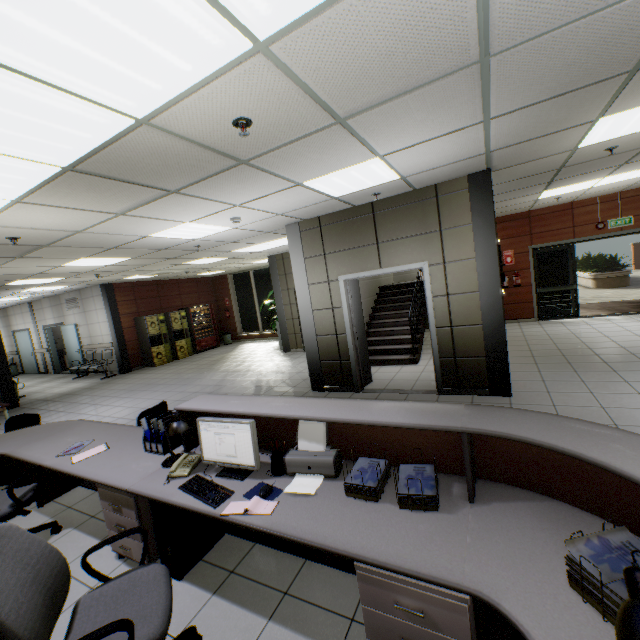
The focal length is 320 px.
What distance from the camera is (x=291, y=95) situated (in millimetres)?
2072

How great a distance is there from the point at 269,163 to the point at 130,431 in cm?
323

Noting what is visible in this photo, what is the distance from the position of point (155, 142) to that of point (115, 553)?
11.4ft

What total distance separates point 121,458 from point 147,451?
0.22 m

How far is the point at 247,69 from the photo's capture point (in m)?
1.77

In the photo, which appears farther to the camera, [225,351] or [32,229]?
[225,351]

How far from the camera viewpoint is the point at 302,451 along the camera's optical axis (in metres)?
2.23

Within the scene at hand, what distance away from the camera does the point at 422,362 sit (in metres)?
7.24

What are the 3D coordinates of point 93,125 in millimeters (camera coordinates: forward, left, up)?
(2066, 1463, 1256)

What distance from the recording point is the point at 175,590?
237cm

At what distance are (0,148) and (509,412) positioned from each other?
364 centimetres

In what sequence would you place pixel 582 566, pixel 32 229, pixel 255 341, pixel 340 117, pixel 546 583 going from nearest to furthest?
pixel 582 566
pixel 546 583
pixel 340 117
pixel 32 229
pixel 255 341

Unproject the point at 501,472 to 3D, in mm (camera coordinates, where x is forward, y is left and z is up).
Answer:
(1830, -1038, -872)

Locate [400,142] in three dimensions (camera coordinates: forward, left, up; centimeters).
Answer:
(308, -77, 171)

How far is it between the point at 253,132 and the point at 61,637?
3787 millimetres

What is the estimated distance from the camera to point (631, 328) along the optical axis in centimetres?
738

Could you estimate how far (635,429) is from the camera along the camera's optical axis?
137 inches

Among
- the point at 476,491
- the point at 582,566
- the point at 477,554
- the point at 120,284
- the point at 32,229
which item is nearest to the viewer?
the point at 582,566

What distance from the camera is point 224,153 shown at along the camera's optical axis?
2771 millimetres

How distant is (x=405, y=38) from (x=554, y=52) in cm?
111

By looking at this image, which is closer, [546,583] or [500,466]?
[546,583]

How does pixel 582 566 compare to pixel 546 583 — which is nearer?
pixel 582 566

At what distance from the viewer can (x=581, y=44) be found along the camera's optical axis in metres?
2.01
